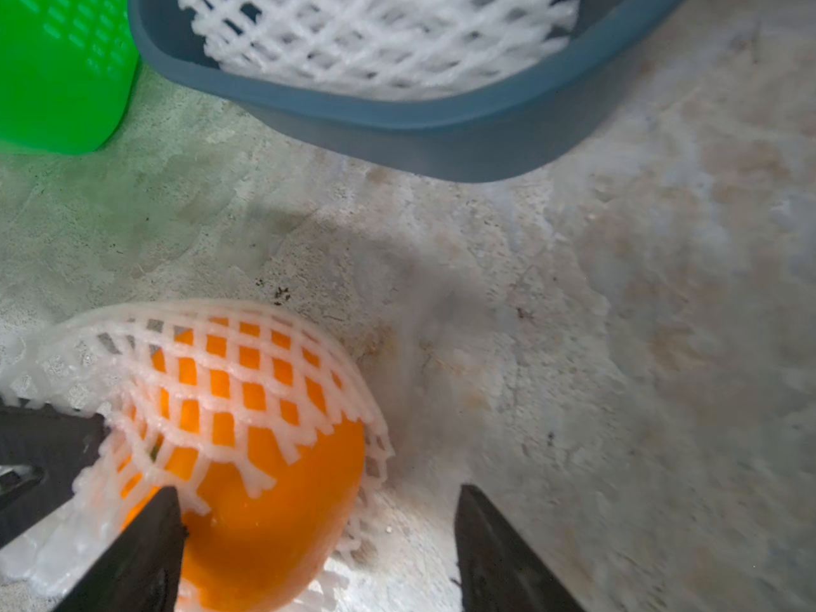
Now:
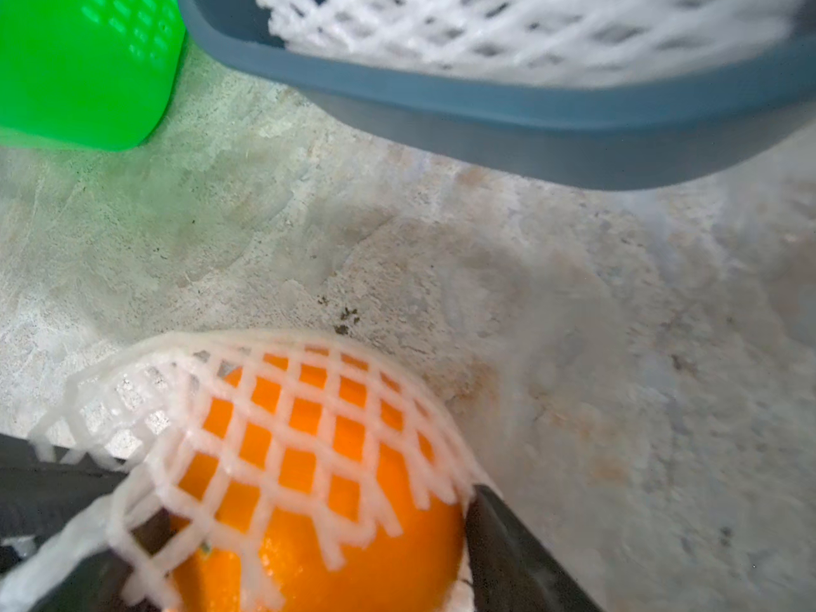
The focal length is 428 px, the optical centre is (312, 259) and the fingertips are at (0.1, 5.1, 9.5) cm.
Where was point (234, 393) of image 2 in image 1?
[191, 350]
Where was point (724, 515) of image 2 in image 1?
[549, 423]
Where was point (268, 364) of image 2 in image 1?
[213, 323]
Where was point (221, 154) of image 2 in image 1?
[172, 158]
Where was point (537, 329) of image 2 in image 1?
[425, 294]
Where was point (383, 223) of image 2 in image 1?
[309, 214]
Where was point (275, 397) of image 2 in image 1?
[223, 347]
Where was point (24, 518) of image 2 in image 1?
out of view
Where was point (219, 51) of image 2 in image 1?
[164, 69]
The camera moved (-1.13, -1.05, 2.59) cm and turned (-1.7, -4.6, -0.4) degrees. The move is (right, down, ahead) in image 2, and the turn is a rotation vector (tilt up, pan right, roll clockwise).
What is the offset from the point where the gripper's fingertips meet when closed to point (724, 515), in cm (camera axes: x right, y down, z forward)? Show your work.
In image 1: (549, 423)
Lens distortion: small
Corrected for the turn = (549, 423) rotated by (1.7, 4.6, 0.4) degrees = (592, 418)
Parallax in x = 592 − 724 = -132 px
Pixels from centre = 592 − 312 = 280 px
Depth = (focal length × move right − pixels from centre × move ahead) ÷ parallax = (428 × (-1.13) − 280 × 2.59) ÷ (-132) = (-483.64 − 725.2) ÷ (-132) = -1208.84 ÷ (-132) = 9.2 cm
Right of the camera ≈ 8.9 cm
Down from the camera ≈ 5.1 cm
From the fingertips = (right, down, depth) − fingertips = (8.9, 5.1, 9.2) − (0.1, 5.1, 9.5) = (8.8, 0.0, -0.3) cm
Between the fingers? no
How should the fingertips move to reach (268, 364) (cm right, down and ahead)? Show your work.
In image 1: (213, 323)
Lens distortion: small
Corrected for the turn = (213, 323) rotated by (1.7, 4.6, 0.4) degrees = (249, 309)
Parallax in y = 309 − 364 = -55 px
Pixels from centre = 309 − 259 = 50 px
Depth = (focal length × move down − pixels from centre × move ahead) ÷ parallax = (428 × (-1.05) − 50 × 2.59) ÷ (-55) = (-449.4 − 129.5) ÷ (-55) = -578.9 ÷ (-55) = 10.5 cm
Right of the camera ≈ -1.1 cm
Down from the camera ≈ 2.4 cm
From the fingertips = (right, down, depth) − fingertips = (-1.1, 2.4, 10.5) − (0.1, 5.1, 9.5) = (-1.2, -2.7, 1.0) cm
Between the fingers? no
